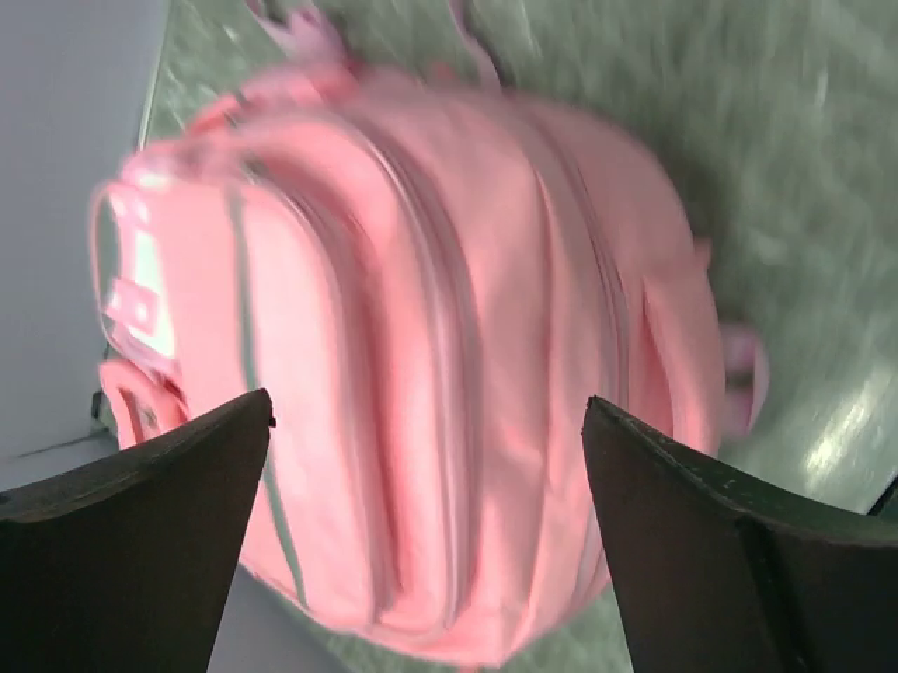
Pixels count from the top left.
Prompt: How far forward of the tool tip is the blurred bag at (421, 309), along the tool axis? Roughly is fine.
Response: approx. 6 centimetres

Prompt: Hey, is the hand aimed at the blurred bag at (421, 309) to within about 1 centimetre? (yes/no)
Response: no

